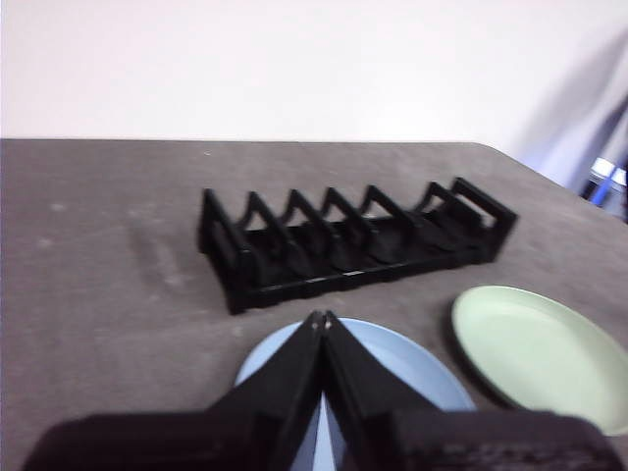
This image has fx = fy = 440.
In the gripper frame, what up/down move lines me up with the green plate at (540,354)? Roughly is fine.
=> down: 22 cm
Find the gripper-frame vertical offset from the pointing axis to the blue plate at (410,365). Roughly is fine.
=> down: 19 cm
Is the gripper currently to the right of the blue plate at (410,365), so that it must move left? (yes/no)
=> no
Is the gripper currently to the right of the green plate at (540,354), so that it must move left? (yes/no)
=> no
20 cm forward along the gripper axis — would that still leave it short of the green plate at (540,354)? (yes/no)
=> yes
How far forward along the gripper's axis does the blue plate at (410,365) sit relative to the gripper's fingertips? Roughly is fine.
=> 23 cm
